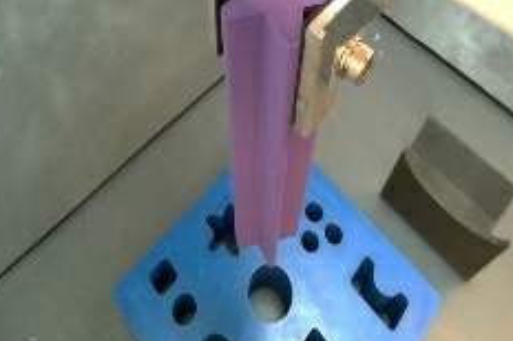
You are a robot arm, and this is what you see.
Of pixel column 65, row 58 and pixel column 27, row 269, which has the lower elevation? Pixel column 27, row 269
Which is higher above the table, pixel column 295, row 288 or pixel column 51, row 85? Pixel column 51, row 85
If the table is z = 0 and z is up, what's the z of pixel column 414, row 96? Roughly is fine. 0cm
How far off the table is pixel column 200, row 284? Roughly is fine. 5cm
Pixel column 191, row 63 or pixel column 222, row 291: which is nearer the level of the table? Pixel column 191, row 63
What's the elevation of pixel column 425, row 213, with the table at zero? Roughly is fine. 3cm
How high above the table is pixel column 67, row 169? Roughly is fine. 3cm
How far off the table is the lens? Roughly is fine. 38cm
